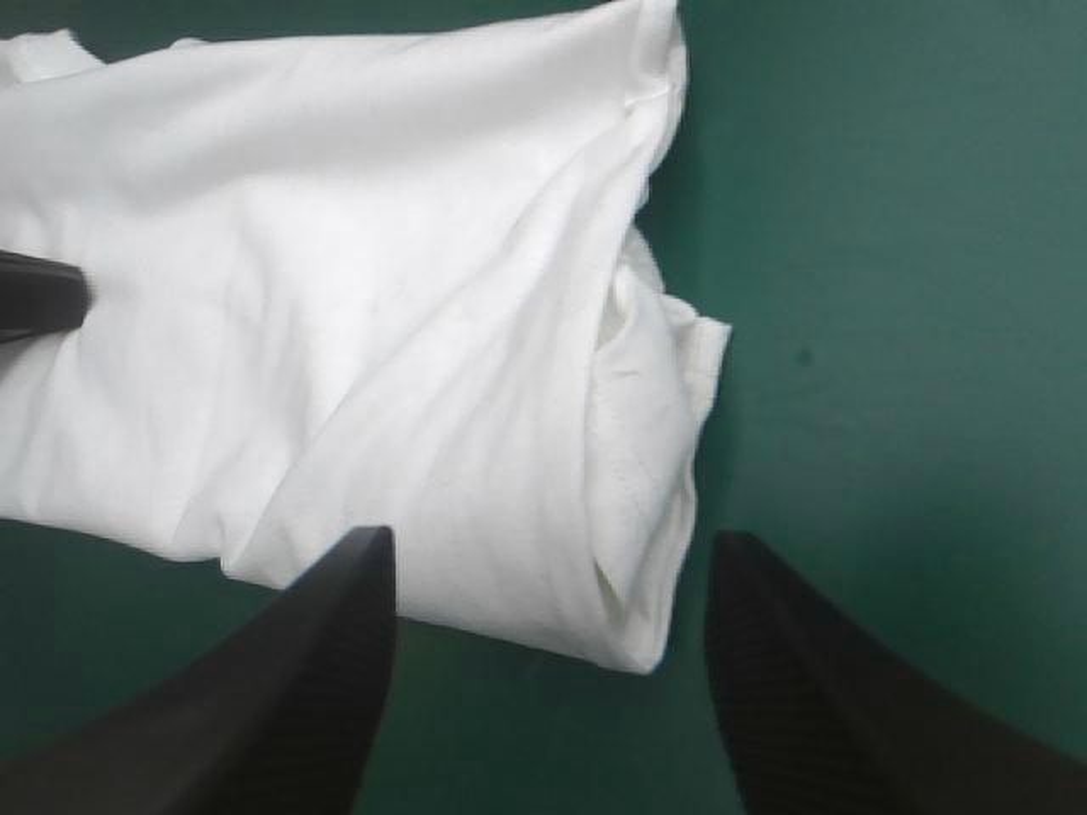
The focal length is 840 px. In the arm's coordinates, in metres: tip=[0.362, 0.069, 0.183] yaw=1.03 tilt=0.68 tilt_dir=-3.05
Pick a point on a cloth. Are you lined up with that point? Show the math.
Cloth: at (382, 306)
Where the gripper would land, going straight down: (720, 558)
Error right in the image ≈ -0.107 m
Error up in the image ≈ 0.076 m
Image right, in the arm's axes = (cos(yaw), sin(yaw)) = (cos(1.03), sin(1.03)) = (0.515, 0.857)
Image up, in the arm's axes = (-sin(yaw), cos(yaw)) = (-0.857, 0.515)
Move = error right * image right + error up * image up = -0.107 * (0.515, 0.857) + 0.076 * (-0.857, 0.515) = (-0.120, -0.053) m
Target = tip + move = (0.362, 0.069) + (-0.120, -0.053) = (0.242, 0.016) m
Distance to move = sqrt((-0.120)^2 + (-0.053)^2) = 0.131 m
Lined up (within 0.02 m)? 0.131 >= 0.02, so no
